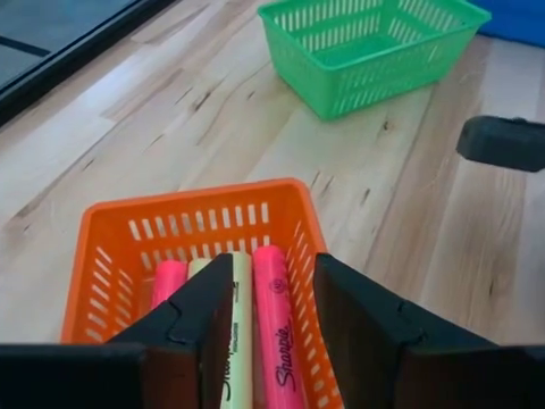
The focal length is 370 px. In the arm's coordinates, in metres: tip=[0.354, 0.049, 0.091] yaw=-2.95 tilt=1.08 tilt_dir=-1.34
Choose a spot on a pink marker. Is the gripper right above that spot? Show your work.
Pink marker: at (281, 364)
Where the gripper would land: (280, 364)
Offset right in the image ≈ 0.001 m
Offset up in the image ≈ 0.000 m
Image right, in the arm's axes = (cos(yaw), sin(yaw)) = (cos(-2.95), sin(-2.95)) = (-0.982, -0.190)
Image up, in the arm's axes = (-sin(yaw), cos(yaw)) = (0.190, -0.982)
Move = offset right × image right + offset up × image up = 0.001 × (-0.982, -0.190) + 0.000 × (0.190, -0.982) = (-0.001, 0.000) m
New position = tip + move = (0.354, 0.049) + (-0.001, 0.000) = (0.353, 0.049) m
Length of the move = √((-0.001)² + 0.000²) = 0.001 m
Lined up (within 0.02 m)? 0.001 < 0.02, so yes
